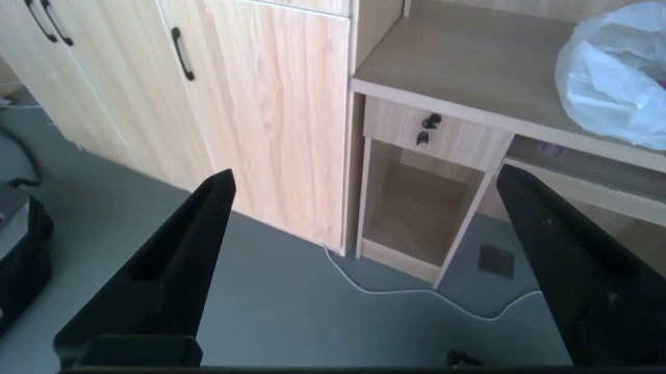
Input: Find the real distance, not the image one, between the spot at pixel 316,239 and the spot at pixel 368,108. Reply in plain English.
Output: The Euclidean distance from the spot at pixel 316,239 to the spot at pixel 368,108 measures 50.8 centimeters.
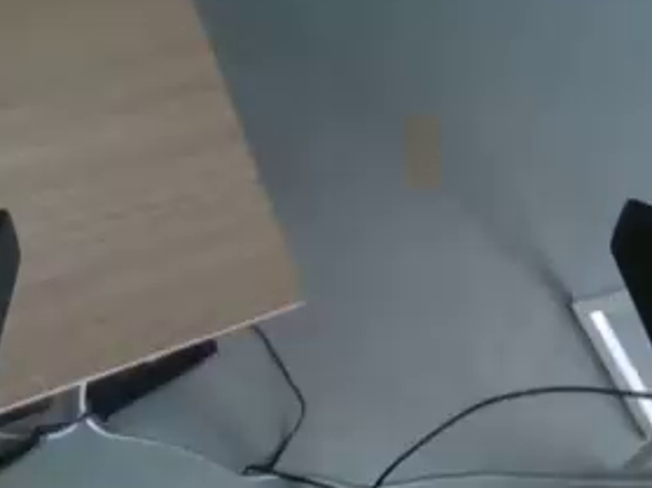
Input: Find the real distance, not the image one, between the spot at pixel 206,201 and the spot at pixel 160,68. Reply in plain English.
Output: The Euclidean distance from the spot at pixel 206,201 to the spot at pixel 160,68 measures 8.2 centimeters.
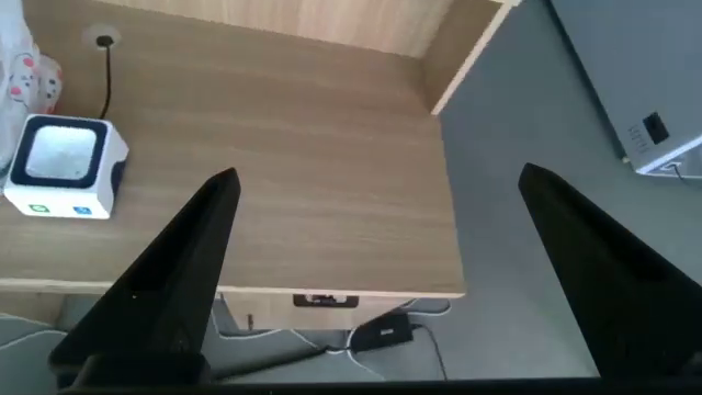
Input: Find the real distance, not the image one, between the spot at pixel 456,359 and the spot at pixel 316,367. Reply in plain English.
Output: The Euclidean distance from the spot at pixel 456,359 to the spot at pixel 316,367 measures 51.2 centimeters.
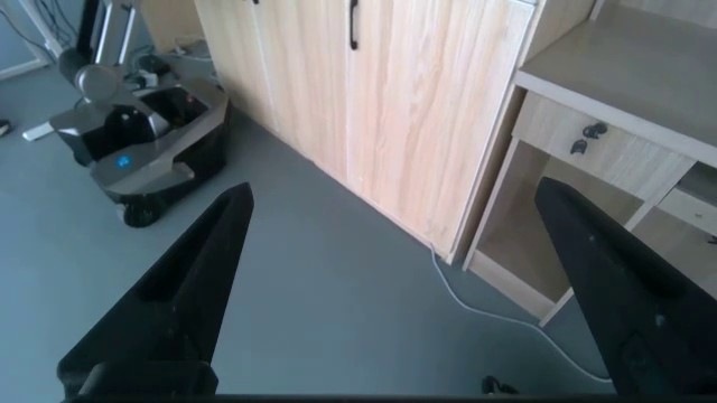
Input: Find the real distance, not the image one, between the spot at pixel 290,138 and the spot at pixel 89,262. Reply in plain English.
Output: The Euclidean distance from the spot at pixel 290,138 to the spot at pixel 89,262 measures 75.1 centimeters.
